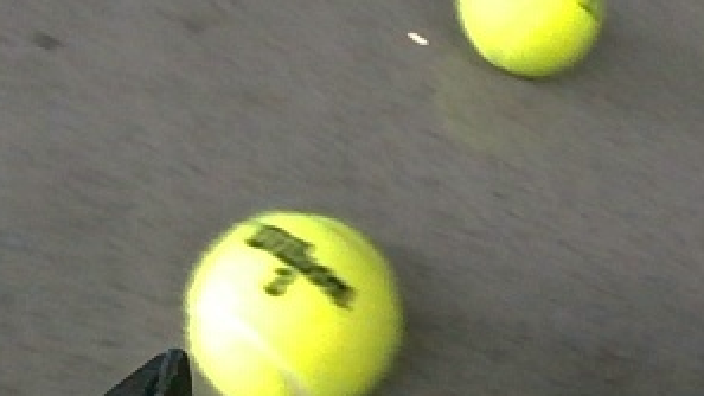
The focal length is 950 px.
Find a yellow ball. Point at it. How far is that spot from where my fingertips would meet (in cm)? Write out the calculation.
Where the fingertips would meet: at (567, 393), depth ≈ 10.2 cm
Yellow ball: at (292, 304), depth ≈ 29.0 cm
Ahead = object depth − fingertip depth = 29.0 − 10.2 = 18.8 cm
Right of the fingertips ≈ -6.8 cm
Down from the fingertips ≈ 1.2 cm
Total distance = √(ahead² + right² + down²) = √(18.8² + (-6.8)² + 1.2²) = 20.0 cm
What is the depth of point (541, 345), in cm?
37.2
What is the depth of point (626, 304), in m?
0.394
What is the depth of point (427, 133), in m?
0.428
